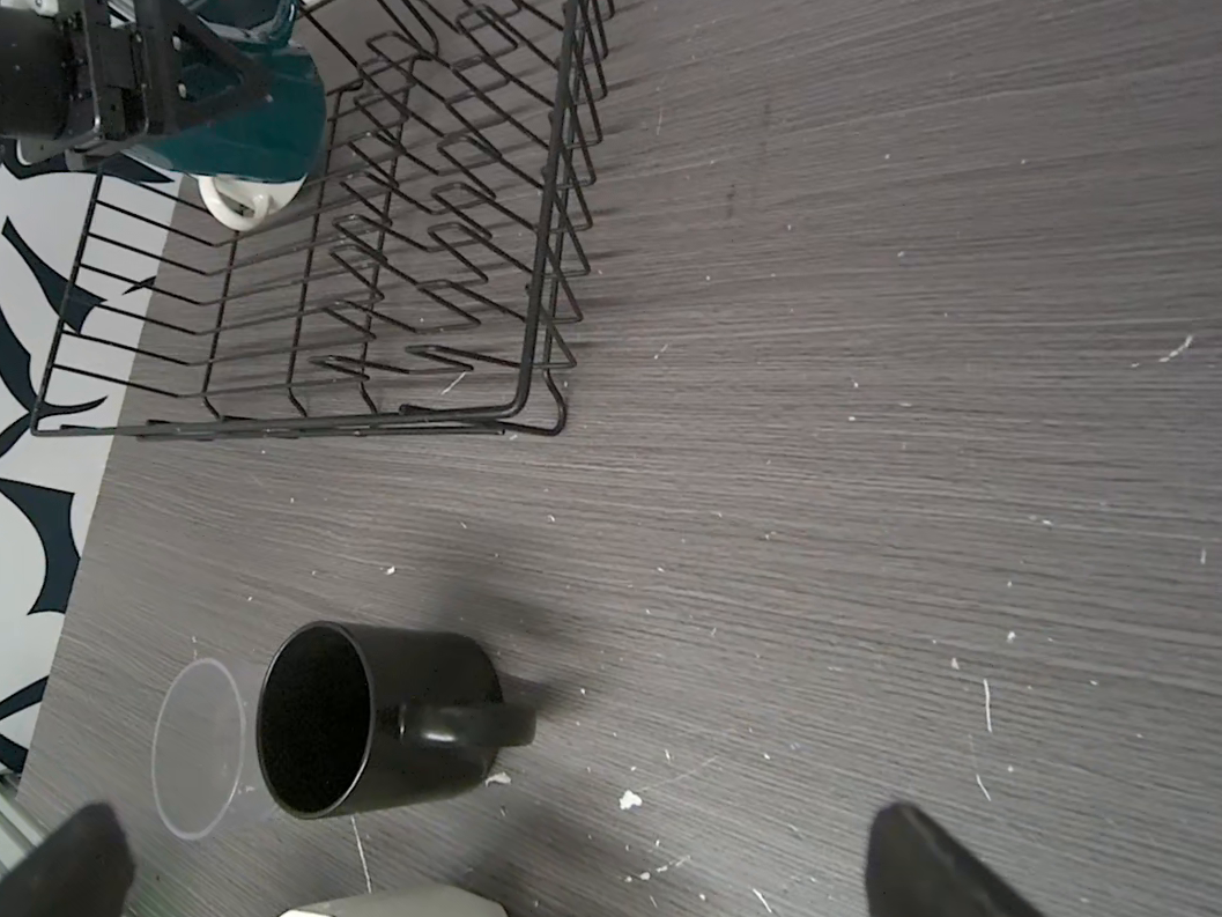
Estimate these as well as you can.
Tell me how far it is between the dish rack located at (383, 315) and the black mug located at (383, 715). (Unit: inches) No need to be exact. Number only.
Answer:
10
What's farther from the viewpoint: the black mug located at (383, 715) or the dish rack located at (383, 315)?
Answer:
dish rack
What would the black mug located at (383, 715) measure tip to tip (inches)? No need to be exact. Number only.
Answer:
5
